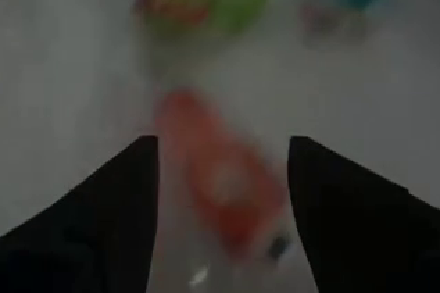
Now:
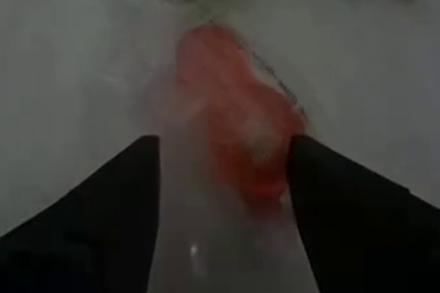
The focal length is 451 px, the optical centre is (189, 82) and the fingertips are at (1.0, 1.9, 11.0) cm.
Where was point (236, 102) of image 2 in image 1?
[211, 159]
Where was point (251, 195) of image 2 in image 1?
[229, 241]
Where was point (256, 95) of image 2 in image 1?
[227, 153]
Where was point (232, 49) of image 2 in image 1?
[204, 113]
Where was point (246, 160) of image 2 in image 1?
[223, 209]
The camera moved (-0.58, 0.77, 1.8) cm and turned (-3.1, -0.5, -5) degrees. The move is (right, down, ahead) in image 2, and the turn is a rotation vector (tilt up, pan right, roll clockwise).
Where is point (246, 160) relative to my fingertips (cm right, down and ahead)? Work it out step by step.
Match in image 1: (223, 209)
Lens distortion: small
Corrected for the turn = (223, 209) rotated by (3.1, 0.5, 5) degrees = (216, 186)
Parallax in x = 216 - 246 = -30 px
Pixels from centre = 216 - 189 = 27 px
Depth = (focal length · move right - pixels from centre · move ahead) / parallax = (451 · (-0.58) - 27 · 1.8) / (-30) = (-261.58 - 48.6) / (-30) = -310.18 / (-30) = 10.3 cm
Right of the camera = (x - centre x) · depth / focal length = (246 - 189) · 10.3 / 451 = 1.3 cm
Down from the camera = (y - centre y) · depth / focal length = (160 - 82) · 10.3 / 451 = 1.8 cm
Offset = (right, down, depth) - fingertips = (1.3, 1.8, 10.3) - (1.0, 1.9, 11.0) = (0.3, -0.1, -0.7) cm
Between the fingers? yes
